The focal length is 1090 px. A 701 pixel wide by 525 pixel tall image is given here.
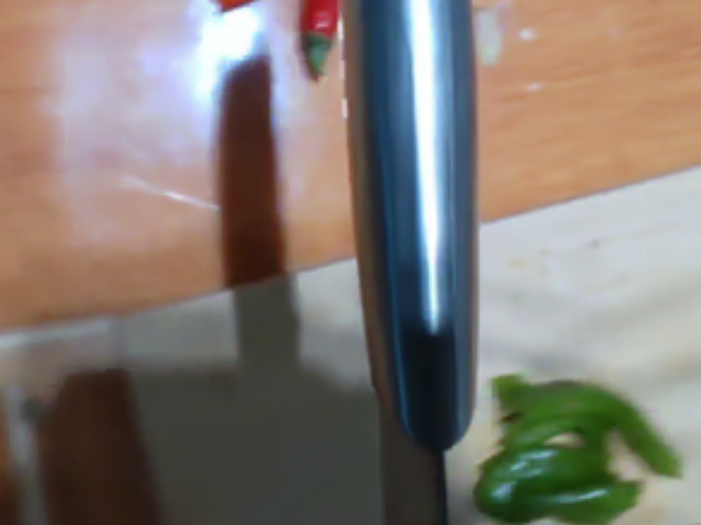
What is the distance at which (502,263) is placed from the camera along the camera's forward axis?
0.408 metres

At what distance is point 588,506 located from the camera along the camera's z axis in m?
0.408

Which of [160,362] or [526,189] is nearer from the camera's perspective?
[160,362]

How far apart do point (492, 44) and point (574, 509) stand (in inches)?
6.88

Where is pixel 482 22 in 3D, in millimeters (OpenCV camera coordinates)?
(49, -89, 418)

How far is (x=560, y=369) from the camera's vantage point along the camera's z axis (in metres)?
0.415

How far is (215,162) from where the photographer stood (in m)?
0.403

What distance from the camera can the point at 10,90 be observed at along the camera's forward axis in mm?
389

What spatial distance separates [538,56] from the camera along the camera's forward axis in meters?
0.422

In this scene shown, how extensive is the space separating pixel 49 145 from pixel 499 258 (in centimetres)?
17.1

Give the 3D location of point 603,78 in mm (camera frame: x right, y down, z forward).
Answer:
(95, -69, 427)

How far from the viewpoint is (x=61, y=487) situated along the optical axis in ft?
1.309

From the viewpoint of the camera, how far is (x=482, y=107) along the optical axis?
1.377ft

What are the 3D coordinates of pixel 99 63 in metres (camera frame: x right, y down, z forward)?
(-0.091, -0.073, 0.394)

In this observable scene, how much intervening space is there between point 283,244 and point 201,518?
0.350ft

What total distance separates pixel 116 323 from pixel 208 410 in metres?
0.046

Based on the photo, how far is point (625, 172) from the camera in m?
0.431

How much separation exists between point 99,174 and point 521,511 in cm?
19.9

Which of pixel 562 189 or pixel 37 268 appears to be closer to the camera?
pixel 37 268

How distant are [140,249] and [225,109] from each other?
0.198ft
